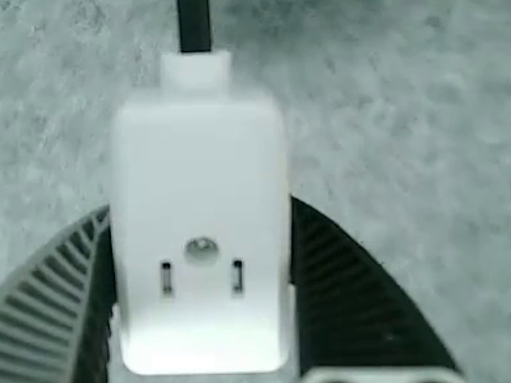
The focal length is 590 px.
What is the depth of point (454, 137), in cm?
17.4
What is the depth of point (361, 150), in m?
0.18
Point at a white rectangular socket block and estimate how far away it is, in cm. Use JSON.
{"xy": [201, 188], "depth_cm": 10.1}
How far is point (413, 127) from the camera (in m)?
0.17
